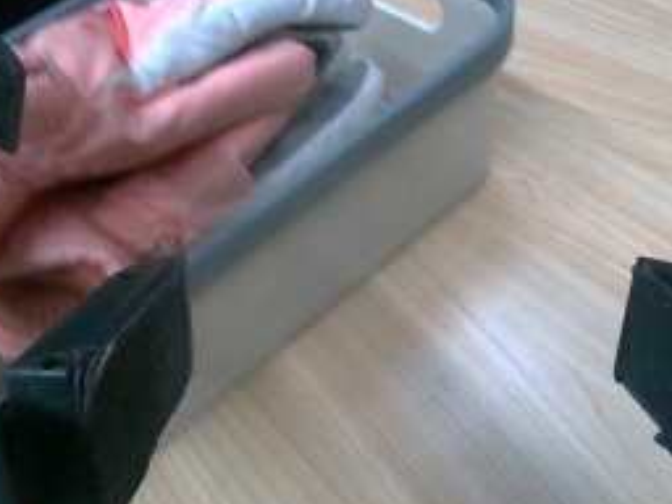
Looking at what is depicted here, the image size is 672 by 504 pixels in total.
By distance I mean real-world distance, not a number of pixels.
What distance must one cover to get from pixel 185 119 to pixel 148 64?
21 millimetres

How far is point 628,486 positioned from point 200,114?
0.648ft

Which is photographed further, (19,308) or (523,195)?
(523,195)

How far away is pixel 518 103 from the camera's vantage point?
30.8 cm

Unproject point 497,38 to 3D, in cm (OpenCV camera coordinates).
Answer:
(5.8, -7.6, 20.4)

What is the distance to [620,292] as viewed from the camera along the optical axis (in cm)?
23.2

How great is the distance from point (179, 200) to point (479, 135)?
0.128m

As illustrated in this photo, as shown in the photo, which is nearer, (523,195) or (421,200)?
(421,200)

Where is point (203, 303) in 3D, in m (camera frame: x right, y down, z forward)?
(-0.044, 0.017, 0.193)

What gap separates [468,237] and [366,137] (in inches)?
3.73

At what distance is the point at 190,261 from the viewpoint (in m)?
0.174

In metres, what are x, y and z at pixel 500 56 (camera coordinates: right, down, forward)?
(0.061, -0.072, 0.211)

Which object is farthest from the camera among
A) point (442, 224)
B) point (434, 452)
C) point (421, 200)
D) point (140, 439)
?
point (442, 224)

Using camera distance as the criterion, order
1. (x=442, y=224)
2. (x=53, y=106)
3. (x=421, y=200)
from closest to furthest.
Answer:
(x=53, y=106)
(x=421, y=200)
(x=442, y=224)

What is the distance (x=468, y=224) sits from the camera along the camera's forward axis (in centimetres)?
26.8

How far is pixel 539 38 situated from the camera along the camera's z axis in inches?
13.19

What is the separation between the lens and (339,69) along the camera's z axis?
263mm

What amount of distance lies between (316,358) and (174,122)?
0.366 feet

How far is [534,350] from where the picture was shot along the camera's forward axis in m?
0.226

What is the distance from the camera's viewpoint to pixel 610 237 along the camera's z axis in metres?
0.248

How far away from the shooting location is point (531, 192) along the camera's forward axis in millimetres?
271

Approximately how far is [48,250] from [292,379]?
0.348 ft

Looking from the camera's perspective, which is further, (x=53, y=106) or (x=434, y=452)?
(x=434, y=452)
